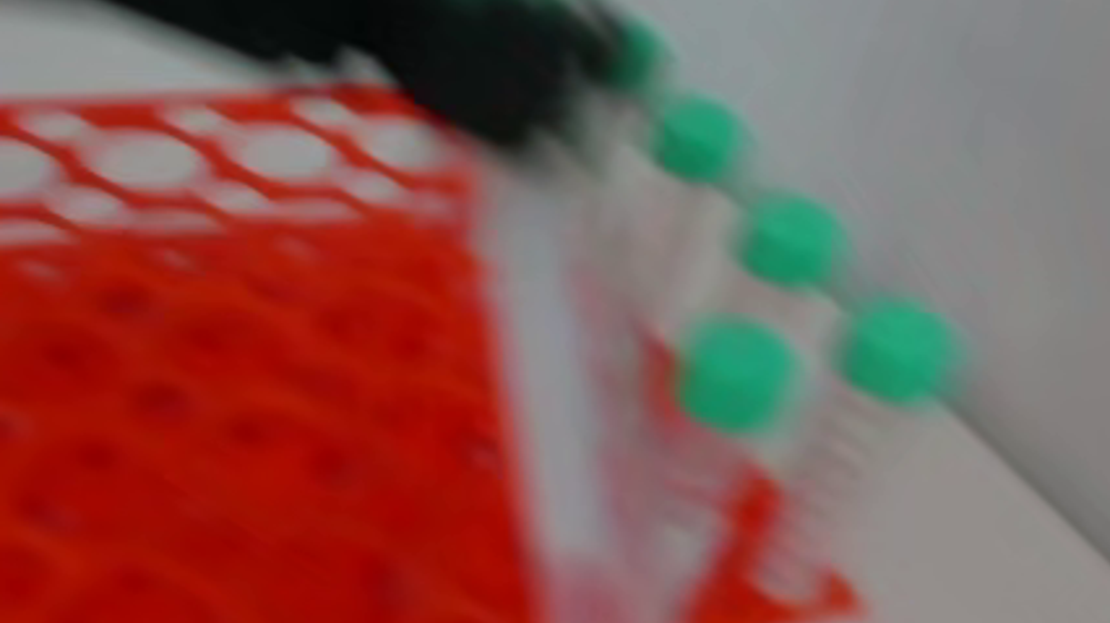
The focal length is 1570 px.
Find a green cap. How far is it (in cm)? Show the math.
Pixel: (900, 353)
Edges: (848, 323), (956, 381)
Size in pixels = sqrt((956 - 848)^2 + (381 - 323)^2) = 123 px
Real size: about 2.2 cm
Distance from the camera = focal length * real size / size in pixels = 1570 * 2.2 / 123 = 28.1 cm
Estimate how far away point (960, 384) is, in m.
0.487
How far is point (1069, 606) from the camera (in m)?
0.420
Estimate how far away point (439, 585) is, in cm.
29.8
